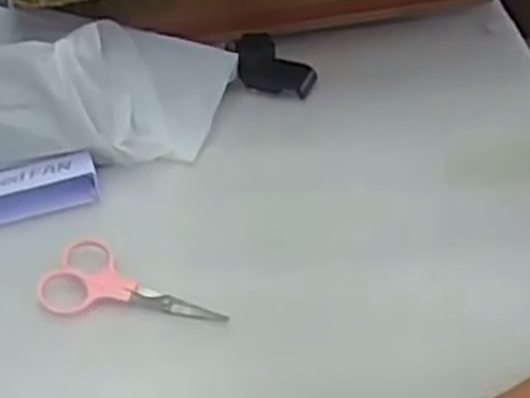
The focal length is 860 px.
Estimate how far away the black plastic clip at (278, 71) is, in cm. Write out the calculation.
Edge pixels: (233, 43), (306, 98)
Actual span ~ 7.0 cm
Span in pixels = sqrt((306 - 233)**2 + (98 - 43)**2) = 91 px
Distance from the camera = focal length * actual span / span in pixels = 860 * 7.0 / 91 = 66.2 cm
